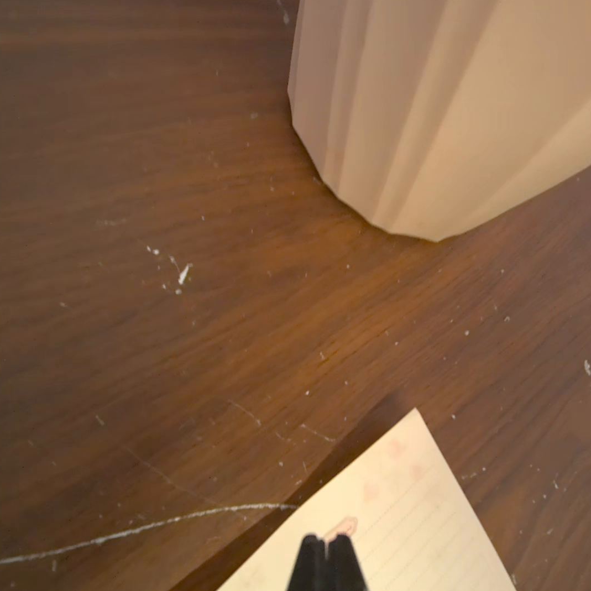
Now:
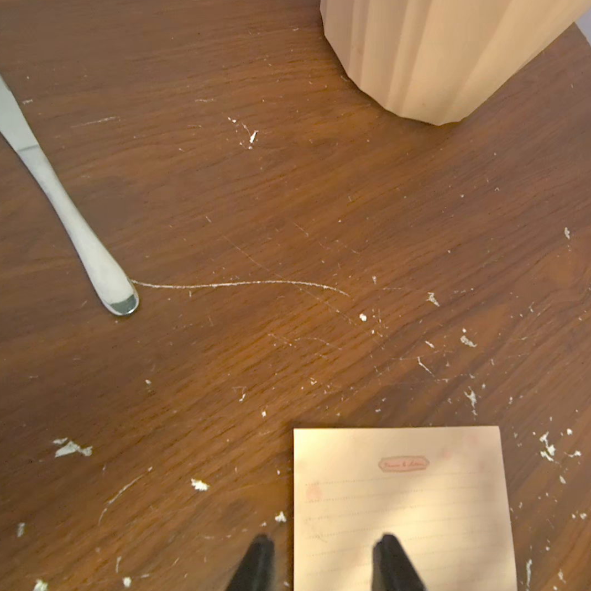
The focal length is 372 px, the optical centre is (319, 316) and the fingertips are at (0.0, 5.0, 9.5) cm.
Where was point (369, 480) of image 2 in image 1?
out of view
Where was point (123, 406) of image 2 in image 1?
out of view
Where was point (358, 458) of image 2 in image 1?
out of view
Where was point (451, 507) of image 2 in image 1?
out of view
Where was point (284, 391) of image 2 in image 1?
out of view
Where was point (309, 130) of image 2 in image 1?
[268, 257]
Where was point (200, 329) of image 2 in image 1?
out of view
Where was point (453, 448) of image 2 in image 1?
out of view
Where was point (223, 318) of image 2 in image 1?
out of view
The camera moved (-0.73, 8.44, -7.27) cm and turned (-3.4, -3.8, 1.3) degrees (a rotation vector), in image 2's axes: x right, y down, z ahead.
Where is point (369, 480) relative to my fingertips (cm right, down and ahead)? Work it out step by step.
In image 1: out of view, so can't triangulate
Depth by eye ~ 21.1 cm
Right of the camera ~ 2.8 cm
Down from the camera ~ 8.7 cm
From the fingertips = (right, down, depth) - fingertips = (2.8, 8.7, 21.1) - (0.0, 5.0, 9.5) = (2.8, 3.7, 11.6) cm
Is that point where the fingertips would close? no
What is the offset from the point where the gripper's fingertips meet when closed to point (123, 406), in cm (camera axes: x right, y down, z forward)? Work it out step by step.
In image 1: out of view, so can't triangulate
Depth by eye ~ 18.3 cm
Right of the camera ~ -9.6 cm
Down from the camera ~ 4.1 cm
From the fingertips = (right, down, depth) - fingertips = (-9.6, 4.1, 18.3) - (0.0, 5.0, 9.5) = (-9.6, -0.9, 8.8) cm
Is that point where the fingertips would close? no
